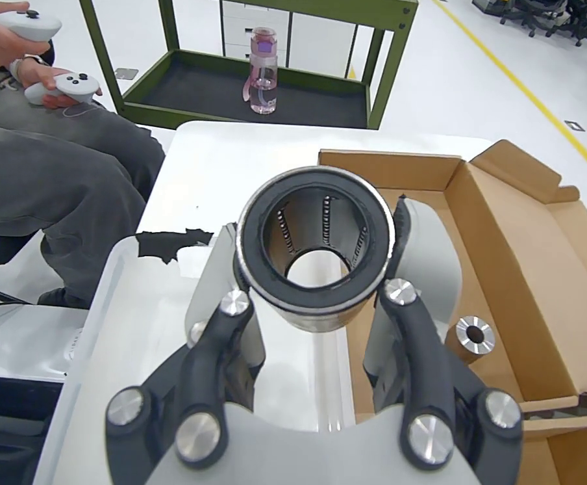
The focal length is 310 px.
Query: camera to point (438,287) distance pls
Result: 9.4 cm
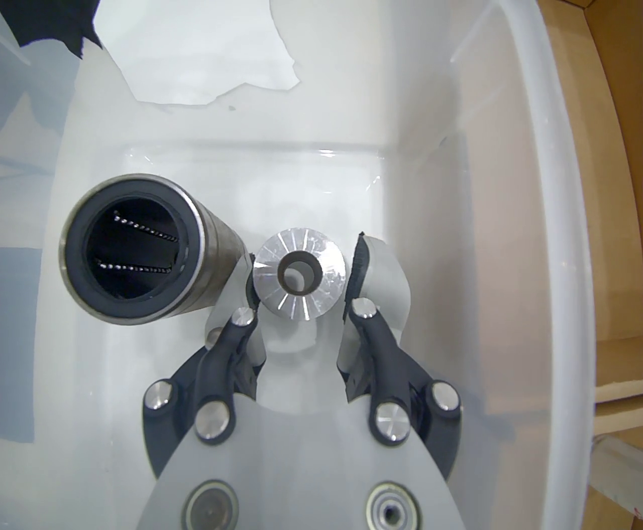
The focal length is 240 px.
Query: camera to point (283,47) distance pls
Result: 9.2 cm
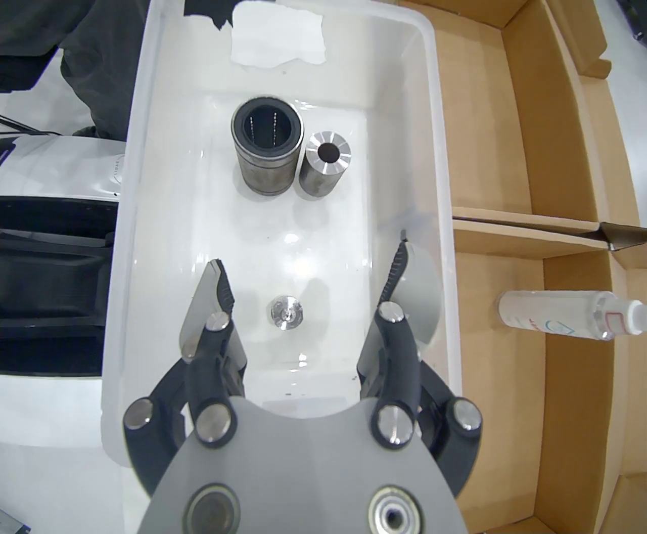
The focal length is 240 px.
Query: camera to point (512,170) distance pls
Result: 28.6 cm
